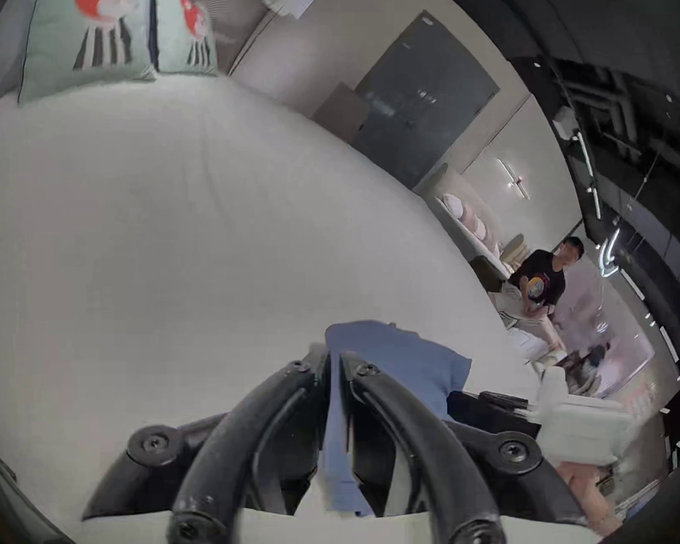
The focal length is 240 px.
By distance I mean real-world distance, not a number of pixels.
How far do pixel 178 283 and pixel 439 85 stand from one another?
325.9 centimetres

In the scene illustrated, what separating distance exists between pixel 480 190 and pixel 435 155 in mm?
997

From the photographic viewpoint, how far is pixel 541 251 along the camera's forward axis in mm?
1415

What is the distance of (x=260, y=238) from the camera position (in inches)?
10.64

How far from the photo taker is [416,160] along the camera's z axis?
2.812 m

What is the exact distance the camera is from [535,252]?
4.722 ft

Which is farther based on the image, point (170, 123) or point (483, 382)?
point (483, 382)

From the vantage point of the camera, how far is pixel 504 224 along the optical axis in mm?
3528

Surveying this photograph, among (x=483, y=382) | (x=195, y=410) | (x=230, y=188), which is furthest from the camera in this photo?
(x=483, y=382)

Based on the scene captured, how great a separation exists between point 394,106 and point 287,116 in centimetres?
215.4

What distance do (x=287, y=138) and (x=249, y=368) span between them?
654 mm

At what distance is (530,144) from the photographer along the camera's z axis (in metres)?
2.530

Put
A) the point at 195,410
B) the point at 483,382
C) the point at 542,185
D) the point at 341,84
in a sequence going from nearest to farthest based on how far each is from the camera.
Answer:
1. the point at 195,410
2. the point at 483,382
3. the point at 341,84
4. the point at 542,185

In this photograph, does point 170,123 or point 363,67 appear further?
point 363,67

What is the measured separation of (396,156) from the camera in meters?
2.772

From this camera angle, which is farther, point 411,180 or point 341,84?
point 411,180

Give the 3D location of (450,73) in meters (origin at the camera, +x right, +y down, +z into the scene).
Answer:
(1.354, -2.381, 1.985)

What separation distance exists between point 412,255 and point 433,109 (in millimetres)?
2814

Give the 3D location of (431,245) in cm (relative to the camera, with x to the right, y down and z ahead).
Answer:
(30.7, -8.4, 75.5)

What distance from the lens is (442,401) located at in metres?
0.248

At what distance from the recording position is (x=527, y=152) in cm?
262.3

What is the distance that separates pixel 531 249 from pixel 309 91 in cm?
505.1

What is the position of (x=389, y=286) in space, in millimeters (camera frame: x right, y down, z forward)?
(81, 25, 387)
